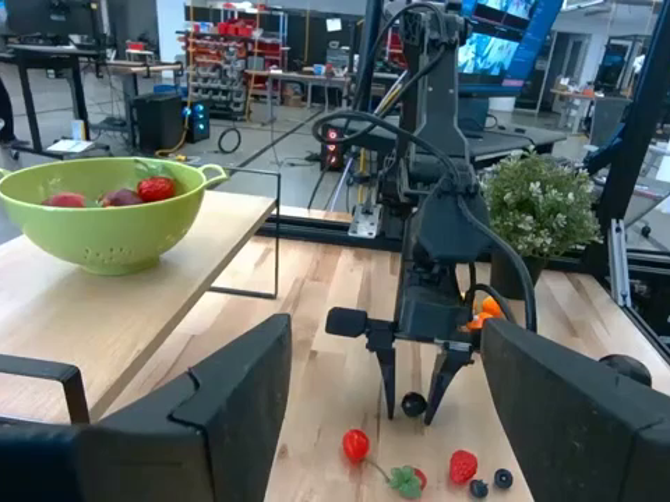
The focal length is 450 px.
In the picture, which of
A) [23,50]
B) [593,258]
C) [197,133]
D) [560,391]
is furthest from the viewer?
[197,133]

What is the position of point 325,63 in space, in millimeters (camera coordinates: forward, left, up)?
(4125, 81, 1708)

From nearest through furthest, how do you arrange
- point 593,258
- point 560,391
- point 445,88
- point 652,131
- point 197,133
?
point 560,391 → point 445,88 → point 652,131 → point 593,258 → point 197,133

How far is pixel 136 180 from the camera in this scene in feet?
1.371

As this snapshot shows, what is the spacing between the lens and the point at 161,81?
13.122ft

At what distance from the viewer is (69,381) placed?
21.6 cm

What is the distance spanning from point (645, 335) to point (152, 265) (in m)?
0.628

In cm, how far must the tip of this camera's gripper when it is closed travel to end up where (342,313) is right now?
31.8

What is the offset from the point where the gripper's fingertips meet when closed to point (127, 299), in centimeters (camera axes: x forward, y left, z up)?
(22.1, 16.3, -1.5)

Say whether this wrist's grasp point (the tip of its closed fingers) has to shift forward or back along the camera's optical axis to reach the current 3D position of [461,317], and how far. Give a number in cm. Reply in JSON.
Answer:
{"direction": "forward", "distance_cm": 25.7}

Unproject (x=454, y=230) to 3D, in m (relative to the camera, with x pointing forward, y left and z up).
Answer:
(0.352, -0.094, 0.016)

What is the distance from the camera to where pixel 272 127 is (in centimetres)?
426.6

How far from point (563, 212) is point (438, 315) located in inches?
13.40

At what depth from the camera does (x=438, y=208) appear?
0.356 m

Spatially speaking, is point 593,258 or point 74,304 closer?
point 74,304

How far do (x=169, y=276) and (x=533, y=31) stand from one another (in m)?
1.381

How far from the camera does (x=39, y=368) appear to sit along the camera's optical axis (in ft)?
0.715

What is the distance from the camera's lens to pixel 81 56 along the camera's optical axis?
338.7 centimetres

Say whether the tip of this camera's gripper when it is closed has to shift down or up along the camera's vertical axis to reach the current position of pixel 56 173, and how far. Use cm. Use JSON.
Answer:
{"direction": "up", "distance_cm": 8.6}

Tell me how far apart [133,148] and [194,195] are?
365.9 cm

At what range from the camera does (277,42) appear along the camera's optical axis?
403.8 centimetres

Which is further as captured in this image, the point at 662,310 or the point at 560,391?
the point at 662,310

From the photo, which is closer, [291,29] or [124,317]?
[124,317]

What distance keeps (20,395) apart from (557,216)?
60.3cm

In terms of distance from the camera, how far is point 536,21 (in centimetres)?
130.3

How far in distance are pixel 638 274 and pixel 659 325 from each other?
0.389 feet

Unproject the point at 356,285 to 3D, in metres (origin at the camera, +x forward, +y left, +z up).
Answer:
(0.676, -0.033, -0.051)
